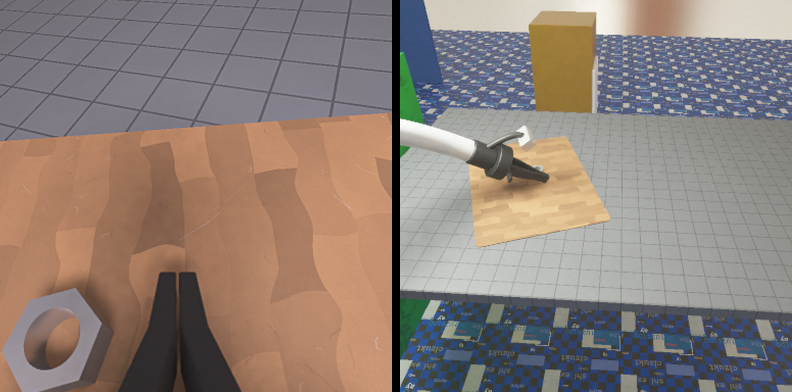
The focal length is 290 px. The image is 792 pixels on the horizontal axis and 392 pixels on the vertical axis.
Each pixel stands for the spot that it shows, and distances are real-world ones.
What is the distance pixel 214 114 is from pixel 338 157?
79mm

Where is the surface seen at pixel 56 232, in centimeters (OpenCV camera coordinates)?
(-7.3, 1.9, 14.8)

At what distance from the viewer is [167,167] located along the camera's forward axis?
0.169 metres

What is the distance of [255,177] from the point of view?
16.2 cm

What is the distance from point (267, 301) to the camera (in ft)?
0.408

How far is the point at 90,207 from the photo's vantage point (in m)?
0.156

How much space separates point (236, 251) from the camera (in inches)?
5.42

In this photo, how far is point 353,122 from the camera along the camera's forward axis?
182mm

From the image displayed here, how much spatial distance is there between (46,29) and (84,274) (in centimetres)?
27.2

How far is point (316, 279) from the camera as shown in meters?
0.129

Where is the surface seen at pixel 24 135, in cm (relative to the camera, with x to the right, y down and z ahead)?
(-11.9, -4.2, 19.6)

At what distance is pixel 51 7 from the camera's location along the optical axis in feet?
1.033

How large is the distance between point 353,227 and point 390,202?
2.5 cm

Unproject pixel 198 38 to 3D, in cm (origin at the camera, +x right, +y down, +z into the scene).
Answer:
(0.2, -13.6, 25.4)

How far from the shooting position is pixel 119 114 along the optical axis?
203 mm
